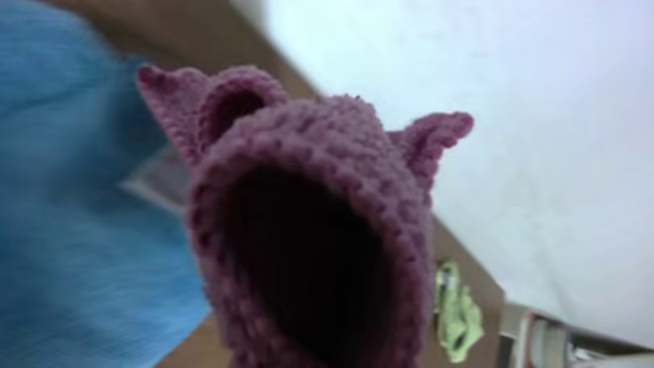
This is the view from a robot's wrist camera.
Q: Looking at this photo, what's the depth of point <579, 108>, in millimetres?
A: 322 millimetres
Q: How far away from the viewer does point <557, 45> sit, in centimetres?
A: 26.9 centimetres
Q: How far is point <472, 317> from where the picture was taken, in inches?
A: 24.2 inches
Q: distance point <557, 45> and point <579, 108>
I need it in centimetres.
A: 8.8 centimetres
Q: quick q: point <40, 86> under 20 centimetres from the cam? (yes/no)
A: Yes
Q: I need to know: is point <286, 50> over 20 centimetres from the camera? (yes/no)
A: Yes
